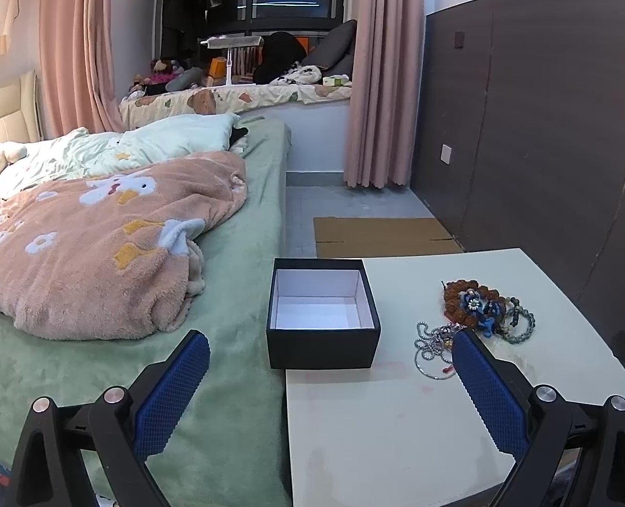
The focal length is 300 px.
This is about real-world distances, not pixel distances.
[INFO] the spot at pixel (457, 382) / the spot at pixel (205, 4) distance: 269 cm
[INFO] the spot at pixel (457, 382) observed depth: 27 cm
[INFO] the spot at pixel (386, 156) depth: 171 cm
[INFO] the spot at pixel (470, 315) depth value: 33 cm
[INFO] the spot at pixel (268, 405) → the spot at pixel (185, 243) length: 26 cm
